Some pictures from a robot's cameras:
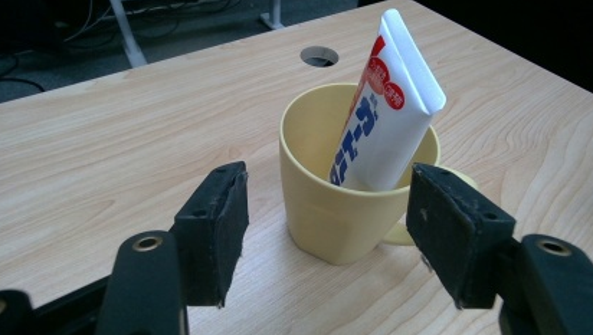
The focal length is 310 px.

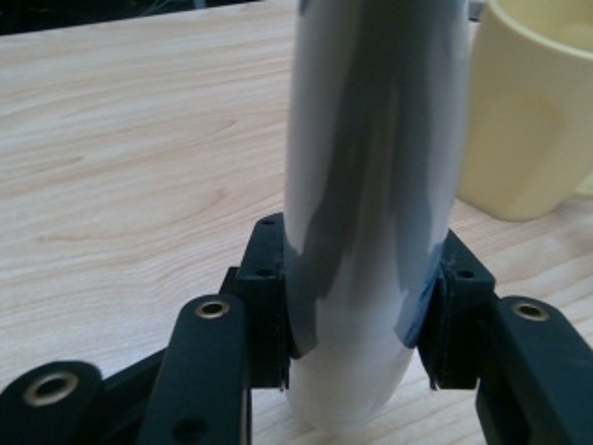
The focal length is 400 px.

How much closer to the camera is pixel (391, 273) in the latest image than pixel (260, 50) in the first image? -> 33.2 cm
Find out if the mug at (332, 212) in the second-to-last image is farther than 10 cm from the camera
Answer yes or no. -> Yes
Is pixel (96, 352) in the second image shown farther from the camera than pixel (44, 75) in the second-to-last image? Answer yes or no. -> No
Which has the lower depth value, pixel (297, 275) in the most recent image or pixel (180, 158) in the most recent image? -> Pixel (297, 275) in the most recent image
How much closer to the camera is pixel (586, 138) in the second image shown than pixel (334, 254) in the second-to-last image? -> 4.0 cm
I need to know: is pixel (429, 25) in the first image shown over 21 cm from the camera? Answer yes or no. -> Yes
